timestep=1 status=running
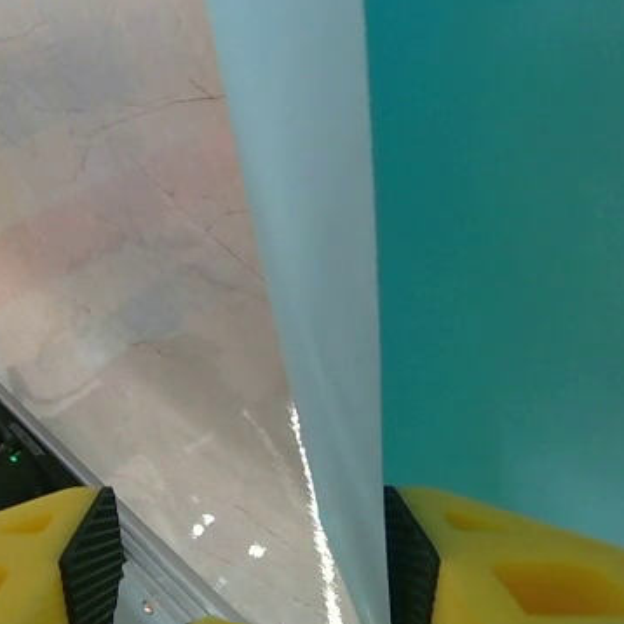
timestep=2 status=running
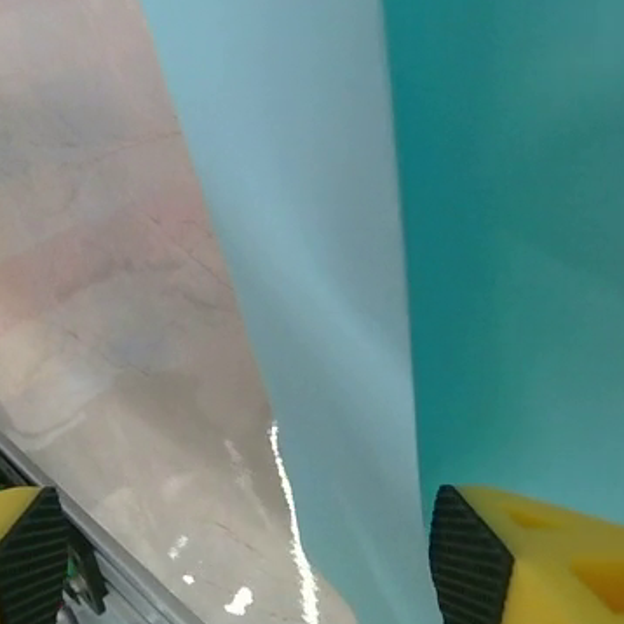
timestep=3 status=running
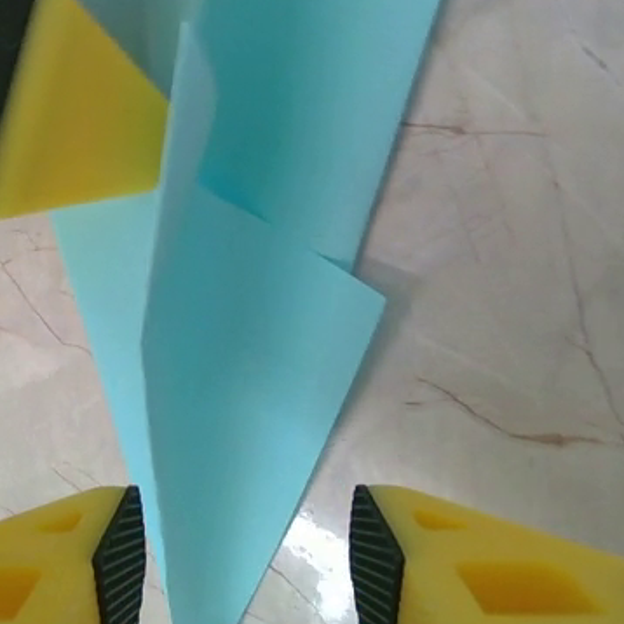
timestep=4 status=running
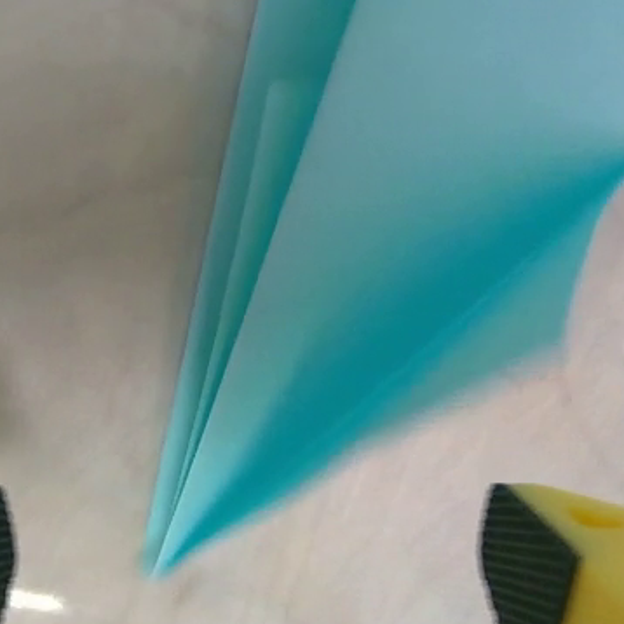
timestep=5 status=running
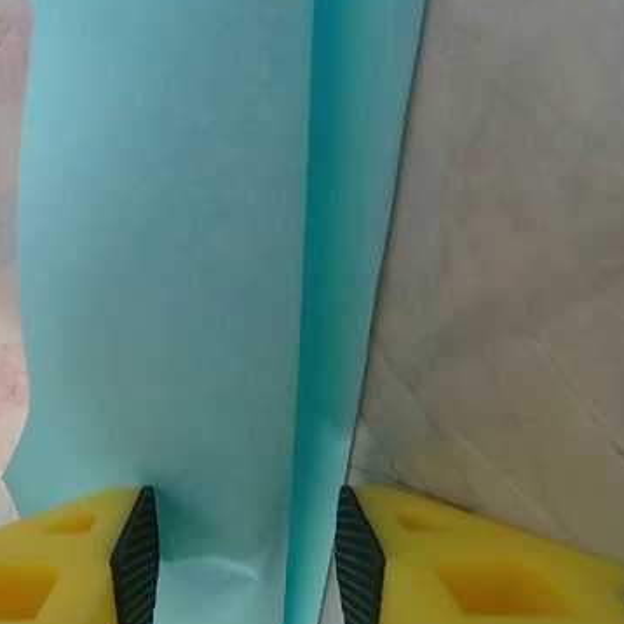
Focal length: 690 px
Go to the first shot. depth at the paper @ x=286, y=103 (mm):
130
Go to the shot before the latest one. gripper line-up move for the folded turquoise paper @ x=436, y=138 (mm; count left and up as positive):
(-31, 42)
